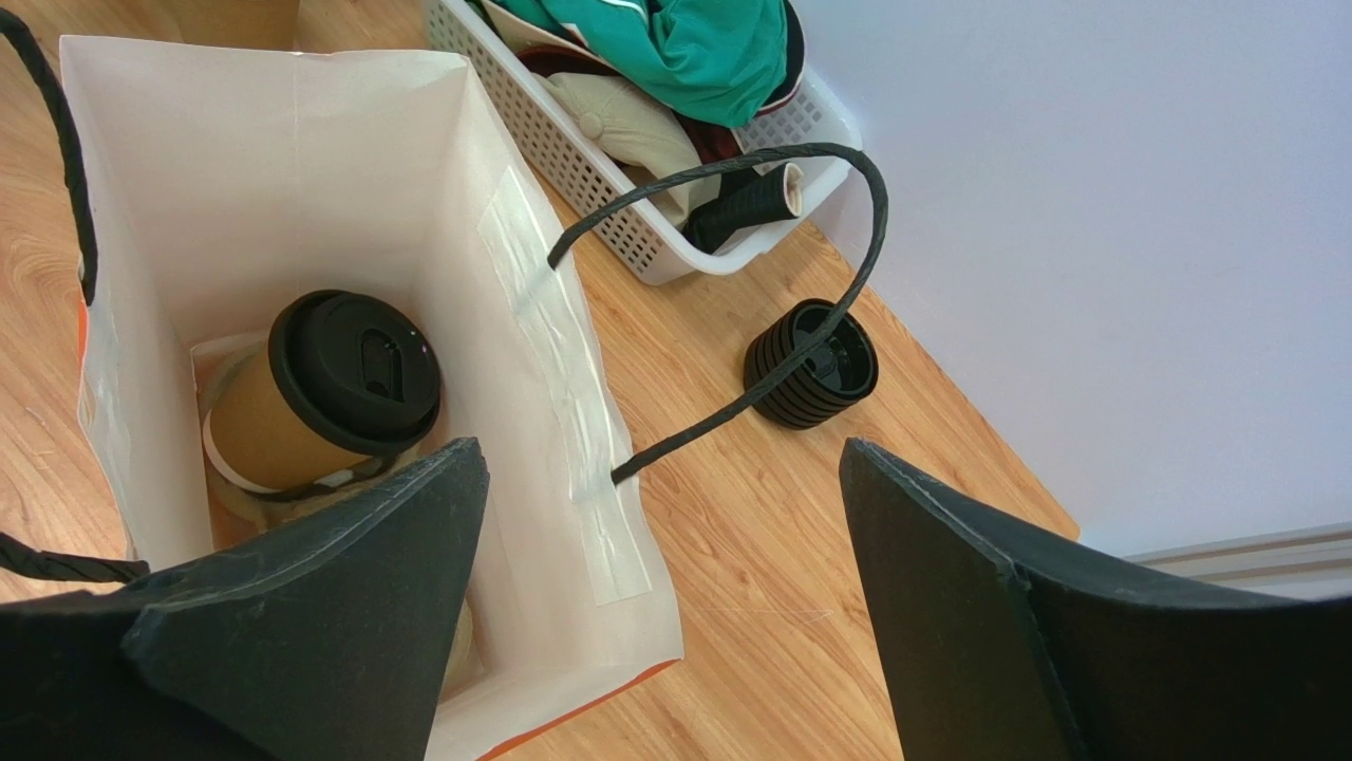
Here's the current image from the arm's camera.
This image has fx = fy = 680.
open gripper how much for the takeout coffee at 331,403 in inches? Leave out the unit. 3.0
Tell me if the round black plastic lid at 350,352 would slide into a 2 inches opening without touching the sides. No.
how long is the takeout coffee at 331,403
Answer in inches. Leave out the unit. 4.6
